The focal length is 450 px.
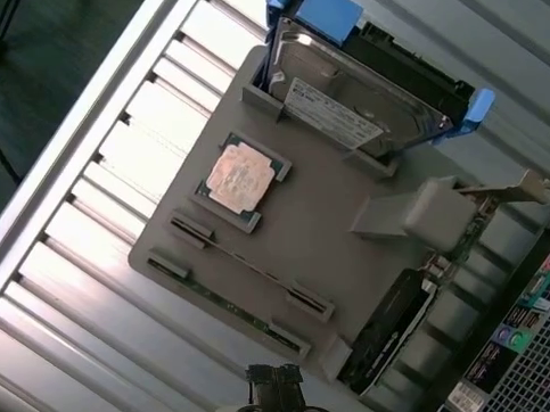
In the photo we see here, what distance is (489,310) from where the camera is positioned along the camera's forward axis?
0.37m

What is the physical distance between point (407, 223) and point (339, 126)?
0.330 feet

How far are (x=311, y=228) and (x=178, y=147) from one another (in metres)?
0.13

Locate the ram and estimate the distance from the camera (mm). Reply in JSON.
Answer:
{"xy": [245, 266], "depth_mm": 357}

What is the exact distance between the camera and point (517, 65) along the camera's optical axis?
391 millimetres

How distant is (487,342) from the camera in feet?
1.19

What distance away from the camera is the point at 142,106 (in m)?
0.36

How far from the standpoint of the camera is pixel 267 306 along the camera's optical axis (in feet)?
1.17

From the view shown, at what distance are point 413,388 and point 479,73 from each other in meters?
0.27

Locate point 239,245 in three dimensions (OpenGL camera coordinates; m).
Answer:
(-0.029, -0.032, -0.358)

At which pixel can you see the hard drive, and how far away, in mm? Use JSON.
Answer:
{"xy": [360, 100], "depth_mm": 252}

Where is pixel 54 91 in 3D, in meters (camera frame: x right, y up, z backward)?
(-0.578, 0.300, -1.151)

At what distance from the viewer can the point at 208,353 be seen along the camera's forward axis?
0.36 metres

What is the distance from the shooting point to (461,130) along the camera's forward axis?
0.23 m

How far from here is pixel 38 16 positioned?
1.15 m

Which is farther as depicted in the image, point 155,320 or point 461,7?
point 461,7

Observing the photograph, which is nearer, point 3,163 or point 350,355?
point 350,355

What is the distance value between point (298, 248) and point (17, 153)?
3.476ft

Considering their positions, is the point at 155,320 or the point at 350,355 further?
the point at 155,320
